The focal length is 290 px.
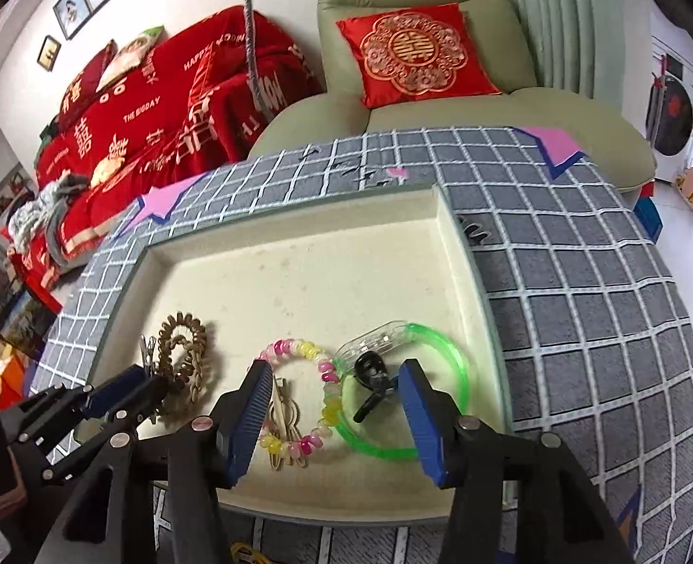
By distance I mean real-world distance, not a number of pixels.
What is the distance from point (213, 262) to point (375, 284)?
0.155 metres

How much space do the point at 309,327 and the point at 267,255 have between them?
0.086m

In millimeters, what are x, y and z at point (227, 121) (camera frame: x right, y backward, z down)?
(-317, -663, -439)

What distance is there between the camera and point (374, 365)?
0.478ft

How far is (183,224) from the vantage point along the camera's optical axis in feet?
1.051

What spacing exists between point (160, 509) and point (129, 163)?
1.605 m

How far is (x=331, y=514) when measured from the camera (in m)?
0.110

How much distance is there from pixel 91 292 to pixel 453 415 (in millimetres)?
449

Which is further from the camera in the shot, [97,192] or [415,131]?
[97,192]

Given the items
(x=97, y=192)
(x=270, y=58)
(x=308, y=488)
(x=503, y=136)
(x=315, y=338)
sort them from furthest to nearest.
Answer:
(x=97, y=192) > (x=270, y=58) > (x=503, y=136) > (x=315, y=338) > (x=308, y=488)

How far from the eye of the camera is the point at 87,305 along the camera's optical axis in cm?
28.3

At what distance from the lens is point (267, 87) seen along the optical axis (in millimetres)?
837

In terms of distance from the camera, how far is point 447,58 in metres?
0.621

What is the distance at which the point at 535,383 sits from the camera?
0.135m

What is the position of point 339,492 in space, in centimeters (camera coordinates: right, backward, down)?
(-0.3, -12.2, 10.7)

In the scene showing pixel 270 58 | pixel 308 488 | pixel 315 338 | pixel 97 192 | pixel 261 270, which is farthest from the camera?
pixel 97 192

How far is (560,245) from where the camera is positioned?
0.189 metres

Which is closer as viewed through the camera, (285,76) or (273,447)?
(273,447)

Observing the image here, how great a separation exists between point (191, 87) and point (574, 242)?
1.573 metres

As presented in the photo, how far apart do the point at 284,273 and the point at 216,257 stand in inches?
3.30

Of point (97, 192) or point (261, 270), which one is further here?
point (97, 192)

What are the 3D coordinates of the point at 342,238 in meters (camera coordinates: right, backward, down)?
(-0.003, -0.235, -0.035)

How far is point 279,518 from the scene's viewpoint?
0.306 ft
